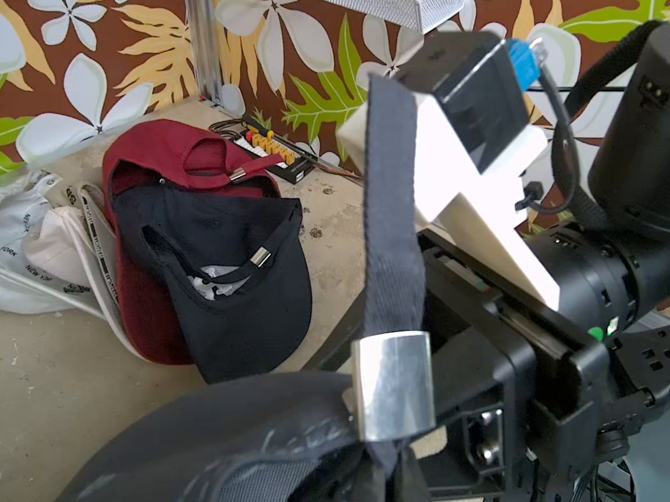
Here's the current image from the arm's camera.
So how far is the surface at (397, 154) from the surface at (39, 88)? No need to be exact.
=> 71cm
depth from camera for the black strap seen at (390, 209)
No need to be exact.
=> 9cm
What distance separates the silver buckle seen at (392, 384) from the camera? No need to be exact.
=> 9cm
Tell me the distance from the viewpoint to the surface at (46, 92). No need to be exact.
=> 63cm
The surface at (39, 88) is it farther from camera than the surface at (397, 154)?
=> yep
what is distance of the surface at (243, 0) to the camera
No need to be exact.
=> 71cm
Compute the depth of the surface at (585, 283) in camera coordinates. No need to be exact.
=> 15cm
